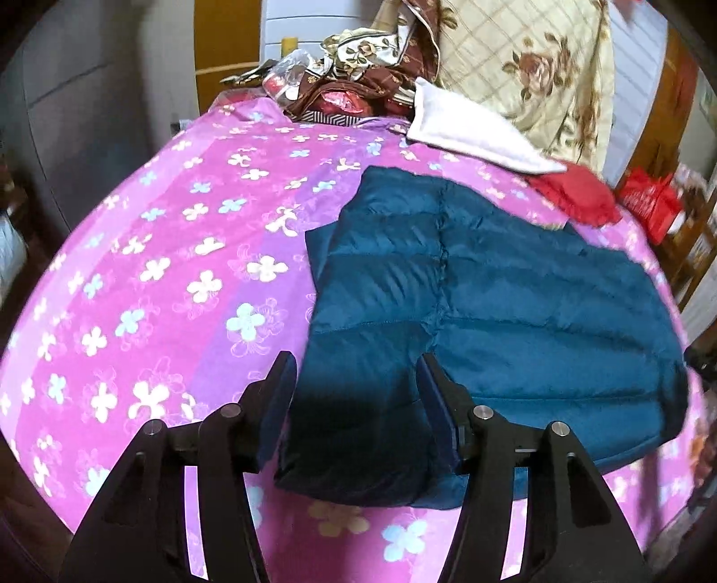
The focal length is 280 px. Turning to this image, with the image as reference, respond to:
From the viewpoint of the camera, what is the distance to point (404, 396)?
0.149 meters

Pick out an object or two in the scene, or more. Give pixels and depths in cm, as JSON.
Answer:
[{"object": "bed", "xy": [148, 250], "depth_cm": 28.9}]

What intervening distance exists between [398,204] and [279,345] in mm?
166

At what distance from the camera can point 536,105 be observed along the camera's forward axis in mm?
629

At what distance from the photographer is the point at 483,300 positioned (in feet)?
0.608

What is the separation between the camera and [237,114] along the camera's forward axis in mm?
588

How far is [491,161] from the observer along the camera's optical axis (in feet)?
1.822

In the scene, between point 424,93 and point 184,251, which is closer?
point 184,251

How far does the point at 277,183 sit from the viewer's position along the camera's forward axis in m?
0.400

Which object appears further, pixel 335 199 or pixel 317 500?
pixel 335 199

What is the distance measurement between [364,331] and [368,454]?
0.237 feet

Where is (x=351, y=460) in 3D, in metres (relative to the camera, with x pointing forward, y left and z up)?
(0.127, 0.002, -0.088)

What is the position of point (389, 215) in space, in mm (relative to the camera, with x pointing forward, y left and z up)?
(230, -30, 67)

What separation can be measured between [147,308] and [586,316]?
431 mm

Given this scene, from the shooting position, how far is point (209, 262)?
11.32 inches

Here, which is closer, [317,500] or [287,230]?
[317,500]

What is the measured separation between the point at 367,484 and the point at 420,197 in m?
0.237

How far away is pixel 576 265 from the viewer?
209 mm
